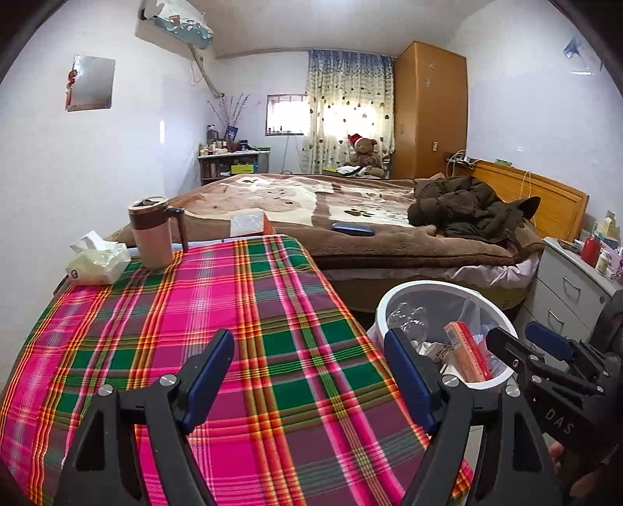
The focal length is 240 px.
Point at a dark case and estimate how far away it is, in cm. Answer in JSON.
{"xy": [352, 229], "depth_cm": 78.6}
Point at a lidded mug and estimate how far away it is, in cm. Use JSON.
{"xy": [152, 233], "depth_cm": 37.3}
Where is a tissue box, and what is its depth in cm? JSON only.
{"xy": [249, 225], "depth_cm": 56.7}
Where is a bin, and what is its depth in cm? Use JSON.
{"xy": [409, 287], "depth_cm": 38.3}
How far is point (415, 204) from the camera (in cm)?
90.5
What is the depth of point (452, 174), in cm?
162.3
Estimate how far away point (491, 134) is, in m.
1.225
